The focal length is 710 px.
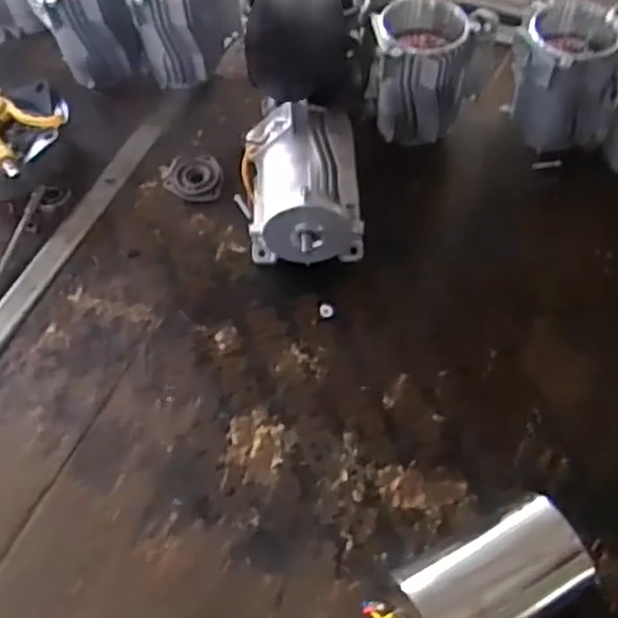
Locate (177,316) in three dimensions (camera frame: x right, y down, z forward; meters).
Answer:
(-0.137, 0.008, 0.734)

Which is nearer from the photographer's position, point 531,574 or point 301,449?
point 531,574

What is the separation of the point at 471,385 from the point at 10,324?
47.3 centimetres

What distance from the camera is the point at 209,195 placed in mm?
811

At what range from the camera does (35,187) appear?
82.8 centimetres

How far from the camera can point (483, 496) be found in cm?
62.1

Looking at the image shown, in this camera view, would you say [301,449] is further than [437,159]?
No

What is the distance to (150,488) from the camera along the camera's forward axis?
637 mm

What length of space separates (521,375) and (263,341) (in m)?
0.26

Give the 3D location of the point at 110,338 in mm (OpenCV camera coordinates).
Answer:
(-203, 30, 724)

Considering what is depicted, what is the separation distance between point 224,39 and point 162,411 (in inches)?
20.21

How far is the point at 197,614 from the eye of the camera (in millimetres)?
578

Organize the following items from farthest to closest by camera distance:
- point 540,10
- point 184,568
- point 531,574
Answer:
point 540,10 > point 184,568 > point 531,574

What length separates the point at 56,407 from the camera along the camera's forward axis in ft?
2.23

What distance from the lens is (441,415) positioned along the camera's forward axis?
0.66m

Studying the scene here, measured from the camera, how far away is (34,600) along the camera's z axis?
1.940 feet

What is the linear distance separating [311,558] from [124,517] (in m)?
0.17

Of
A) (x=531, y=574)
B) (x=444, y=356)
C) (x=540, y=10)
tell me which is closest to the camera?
(x=531, y=574)

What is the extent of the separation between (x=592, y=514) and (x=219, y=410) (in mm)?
348

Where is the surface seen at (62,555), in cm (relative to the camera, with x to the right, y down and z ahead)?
(-21.3, 21.3, 61.1)

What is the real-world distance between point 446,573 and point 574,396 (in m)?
0.26

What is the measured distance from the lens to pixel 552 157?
0.82 metres
